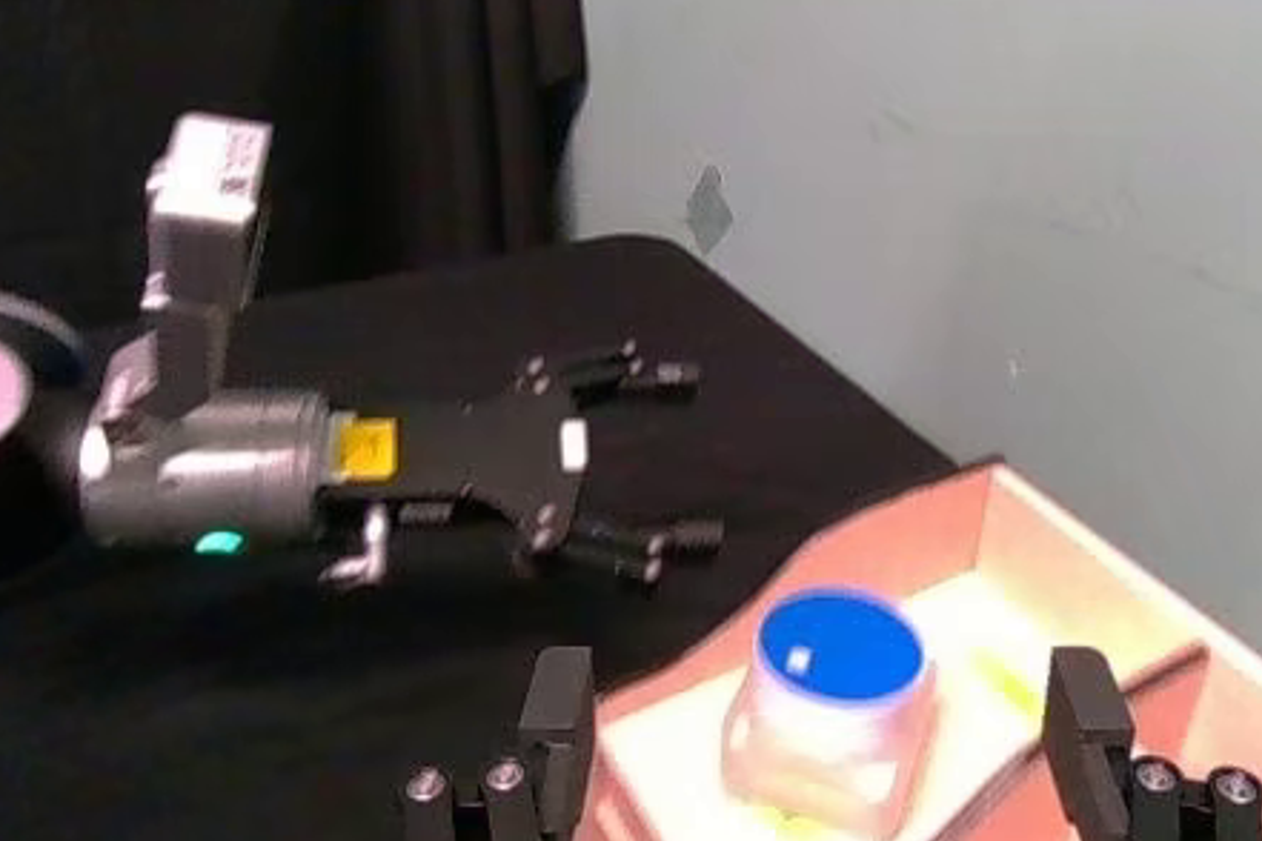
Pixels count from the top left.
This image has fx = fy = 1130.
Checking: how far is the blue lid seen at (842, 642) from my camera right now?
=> Looks like 0.350 metres.
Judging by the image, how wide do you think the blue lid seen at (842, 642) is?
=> I'd put it at 0.050 metres.
